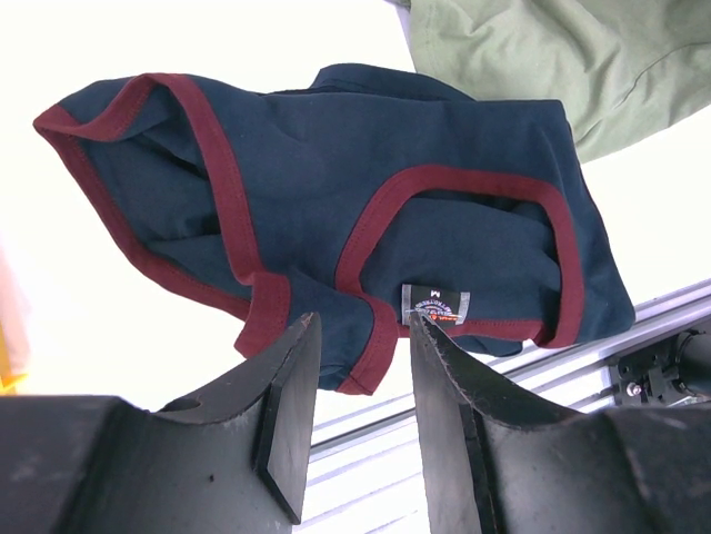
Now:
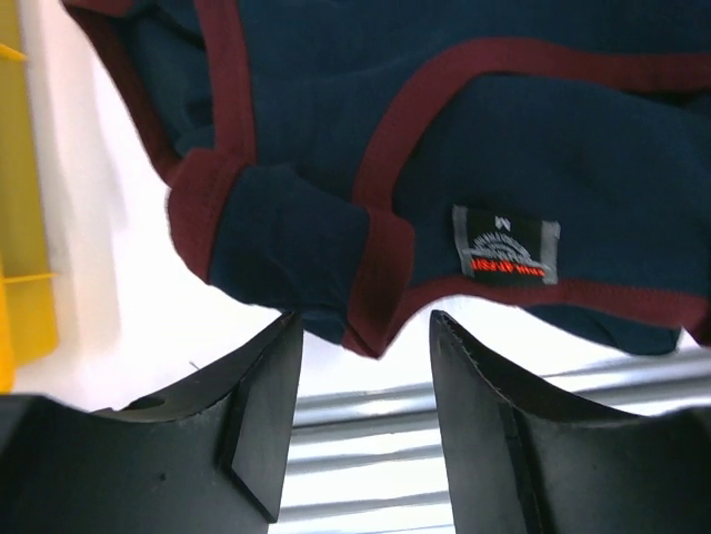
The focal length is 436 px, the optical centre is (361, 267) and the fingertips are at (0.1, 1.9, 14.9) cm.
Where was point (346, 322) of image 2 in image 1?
[346, 374]
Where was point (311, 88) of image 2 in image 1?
[299, 209]
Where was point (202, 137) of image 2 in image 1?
[203, 244]
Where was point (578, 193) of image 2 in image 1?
[473, 269]
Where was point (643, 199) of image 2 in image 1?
[506, 269]
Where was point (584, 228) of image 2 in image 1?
[476, 289]
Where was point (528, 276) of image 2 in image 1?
[445, 321]
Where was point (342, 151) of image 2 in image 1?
[326, 254]
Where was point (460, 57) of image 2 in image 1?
[397, 184]
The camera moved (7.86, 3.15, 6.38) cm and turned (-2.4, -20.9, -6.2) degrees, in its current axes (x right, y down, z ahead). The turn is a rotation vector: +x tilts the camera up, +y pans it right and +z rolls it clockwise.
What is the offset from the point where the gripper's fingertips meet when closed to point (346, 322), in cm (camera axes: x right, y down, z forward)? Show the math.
In image 1: (346, 374)
Lens distortion: small
With the camera's turn undone = (346, 374) rotated by (2.4, 20.9, 6.2) degrees = (498, 366)
Parallax in x = 498 - 346 = 152 px
Pixels from centre = 498 - 361 = 137 px
Depth = (focal length * move right - pixels from centre * move ahead) / parallax = (436 * 7.86 - 137 * 6.38) / 152 = (3426.96 - 874.06) / 152 = 2552.9 / 152 = 16.8 cm
Right of the camera = (x - centre x) * depth / focal length = (346 - 361) * 16.8 / 436 = -0.6 cm
Down from the camera = (y - centre y) * depth / focal length = (322 - 267) * 16.8 / 436 = 2.1 cm
From the fingertips = (right, down, depth) - fingertips = (-0.6, 2.1, 16.8) - (0.1, 1.9, 14.9) = (-0.7, 0.2, 1.9) cm
Between the fingers? maybe
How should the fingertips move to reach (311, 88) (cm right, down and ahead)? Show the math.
In image 1: (299, 209)
Lens distortion: small
With the camera's turn undone = (299, 209) rotated by (2.4, 20.9, 6.2) degrees = (468, 191)
Parallax in x = 468 - 311 = 157 px
Pixels from centre = 468 - 361 = 107 px
Depth = (focal length * move right - pixels from centre * move ahead) / parallax = (436 * 7.86 - 107 * 6.38) / 157 = (3426.96 - 682.66) / 157 = 2744.3 / 157 = 17.5 cm
Right of the camera = (x - centre x) * depth / focal length = (311 - 361) * 17.5 / 436 = -2.0 cm
Down from the camera = (y - centre y) * depth / focal length = (88 - 267) * 17.5 / 436 = -7.2 cm
From the fingertips = (right, down, depth) - fingertips = (-2.0, -7.2, 17.5) - (0.1, 1.9, 14.9) = (-2.1, -9.1, 2.6) cm
Between the fingers? no
